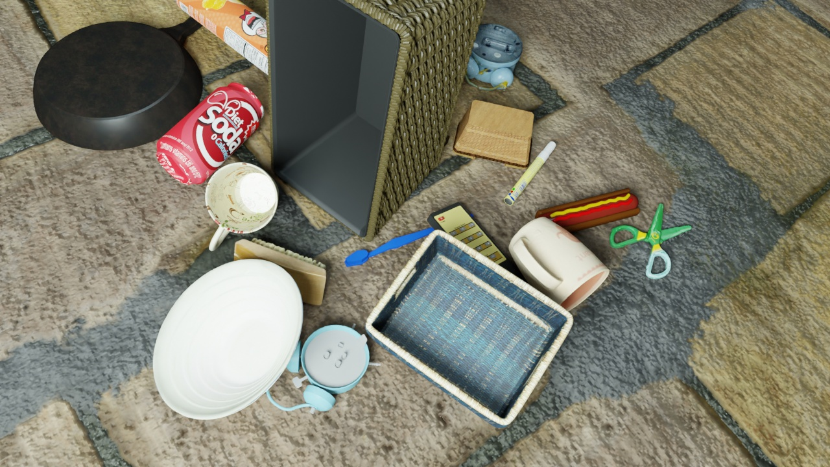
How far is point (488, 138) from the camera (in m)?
0.819
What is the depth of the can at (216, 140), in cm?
79.0
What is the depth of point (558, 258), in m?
0.680
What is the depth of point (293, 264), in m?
0.694
